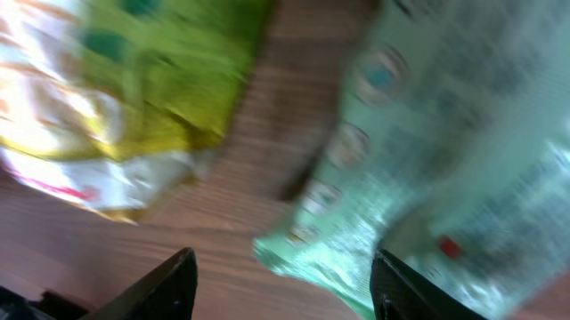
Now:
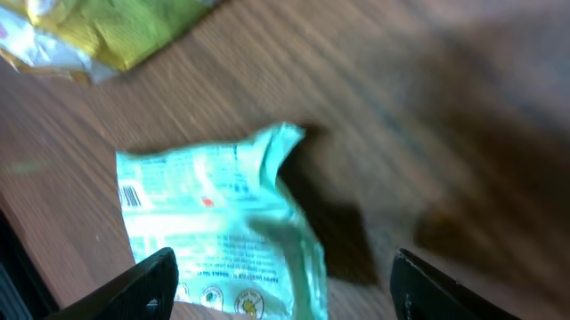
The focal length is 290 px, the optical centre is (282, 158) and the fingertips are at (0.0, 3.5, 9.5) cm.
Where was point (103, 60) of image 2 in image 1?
[199, 144]
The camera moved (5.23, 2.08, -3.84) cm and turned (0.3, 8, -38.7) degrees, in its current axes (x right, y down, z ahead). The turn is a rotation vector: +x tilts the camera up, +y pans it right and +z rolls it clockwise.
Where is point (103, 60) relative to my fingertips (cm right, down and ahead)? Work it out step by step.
In image 1: (199, 144)
Lens distortion: small
Without the rotation = (199, 144) rotated by (-0.3, -8, 38.7) degrees = (185, 80)
Disparity in x = 185 - 103 = 82 px
Pixels from centre = 185 - 282 = -97 px
Depth = (focal length · move right - pixels from centre · move ahead) / disparity = (290 · 5.23 - (-97) · (-3.84)) / 82 = (1516.7 - 372.48) / 82 = 1144.22 / 82 = 14.0 cm
Right of the camera = (x - centre x) · depth / focal length = (103 - 282) · 14.0 / 290 = -8.6 cm
Down from the camera = (y - centre y) · depth / focal length = (60 - 158) · 14.0 / 290 = -4.7 cm
From the fingertips = (right, down, depth) - fingertips = (-8.6, -4.7, 14.0) - (0.0, 3.5, 9.5) = (-8.6, -8.2, 4.5) cm
Between the fingers? no
